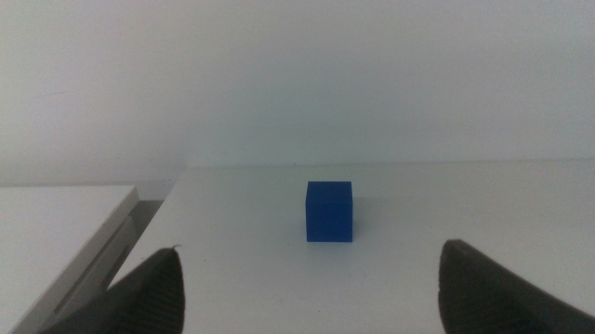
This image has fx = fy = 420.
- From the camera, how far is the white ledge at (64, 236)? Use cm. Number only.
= 48.4
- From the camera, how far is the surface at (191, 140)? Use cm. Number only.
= 62.6
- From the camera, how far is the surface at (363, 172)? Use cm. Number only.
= 60.9
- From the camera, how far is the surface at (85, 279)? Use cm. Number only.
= 45.3
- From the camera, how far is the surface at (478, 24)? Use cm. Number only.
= 54.1
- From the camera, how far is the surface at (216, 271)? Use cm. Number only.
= 41.7
